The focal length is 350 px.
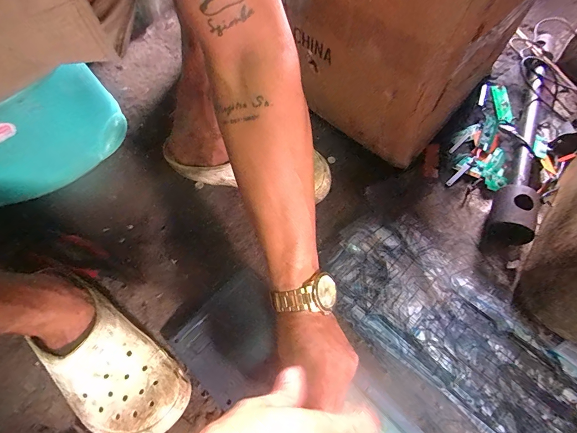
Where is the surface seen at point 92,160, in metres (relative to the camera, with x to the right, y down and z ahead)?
(-0.317, -0.090, 0.560)

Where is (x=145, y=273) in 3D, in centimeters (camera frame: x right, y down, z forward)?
(-21.0, 8.4, 50.9)

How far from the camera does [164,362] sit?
417mm

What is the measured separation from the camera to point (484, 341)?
1.465ft

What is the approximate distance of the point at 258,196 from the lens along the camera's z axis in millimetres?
332

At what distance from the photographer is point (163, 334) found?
46.3 cm

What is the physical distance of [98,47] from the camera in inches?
15.48

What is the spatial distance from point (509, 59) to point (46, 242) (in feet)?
2.784

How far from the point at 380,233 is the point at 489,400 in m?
0.246

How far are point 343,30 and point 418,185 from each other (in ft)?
0.890

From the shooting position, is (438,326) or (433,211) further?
(433,211)

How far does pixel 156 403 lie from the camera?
1.269 ft

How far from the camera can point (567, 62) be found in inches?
26.52

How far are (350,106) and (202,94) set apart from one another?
0.696 feet

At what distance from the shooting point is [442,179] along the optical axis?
57.1 centimetres

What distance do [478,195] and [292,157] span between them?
0.377 m

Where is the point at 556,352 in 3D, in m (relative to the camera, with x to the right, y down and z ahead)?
(0.337, 0.171, 0.435)

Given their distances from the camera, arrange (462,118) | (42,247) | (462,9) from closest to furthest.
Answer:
(462,9) → (42,247) → (462,118)

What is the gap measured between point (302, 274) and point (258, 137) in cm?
14.2

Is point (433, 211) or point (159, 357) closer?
point (159, 357)

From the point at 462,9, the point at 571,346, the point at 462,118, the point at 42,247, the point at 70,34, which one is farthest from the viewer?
the point at 462,118

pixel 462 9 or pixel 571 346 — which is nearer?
pixel 462 9

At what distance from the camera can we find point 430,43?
361mm
